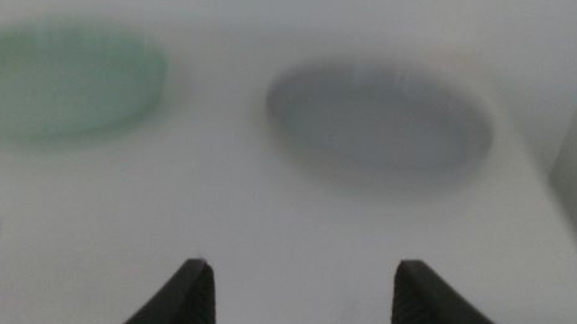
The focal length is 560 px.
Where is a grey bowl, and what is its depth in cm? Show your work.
Pixel: (380, 125)
Endpoints: (266, 99), (490, 136)
Apparent size = √((490 - 266)² + (136 - 99)²) = 227 px
Actual size ≈ 19.9 cm
Distance = focal length × actual size / apparent size = 560 × 19.9 / 227 = 49.1 cm
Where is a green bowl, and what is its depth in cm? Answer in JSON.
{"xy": [48, 78], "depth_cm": 53.9}
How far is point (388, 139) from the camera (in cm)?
49.6
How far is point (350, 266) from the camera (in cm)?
36.5
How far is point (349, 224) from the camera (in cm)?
40.6
